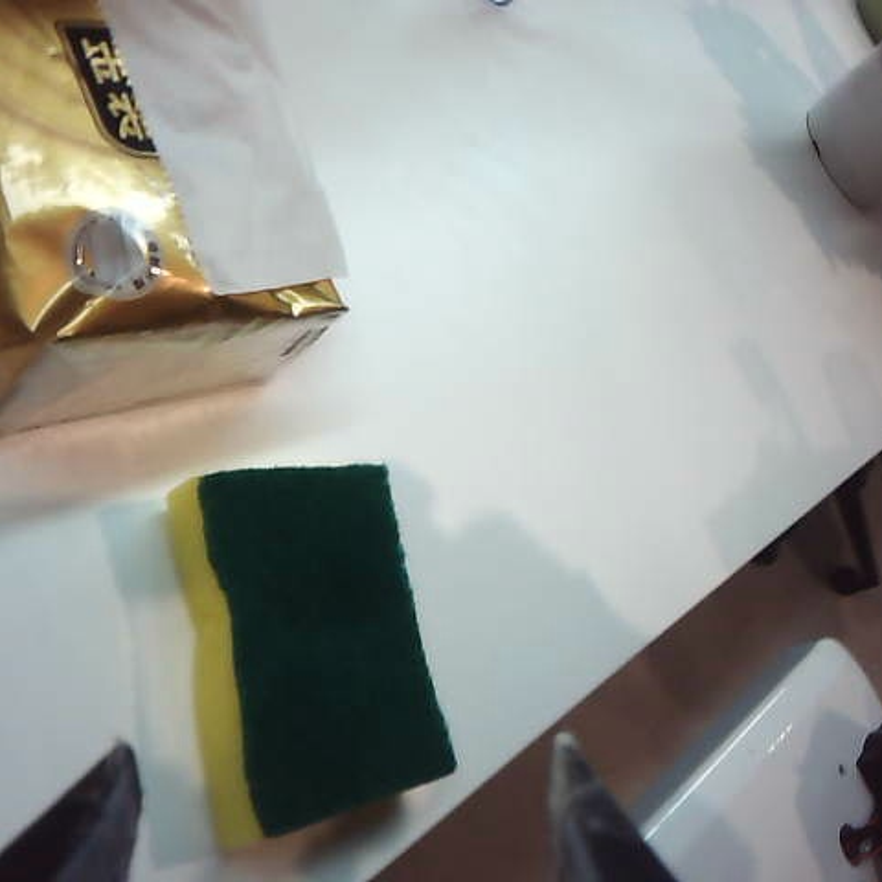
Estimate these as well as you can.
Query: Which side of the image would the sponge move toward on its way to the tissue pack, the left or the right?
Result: Left
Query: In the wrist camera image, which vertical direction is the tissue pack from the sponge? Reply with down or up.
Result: Up
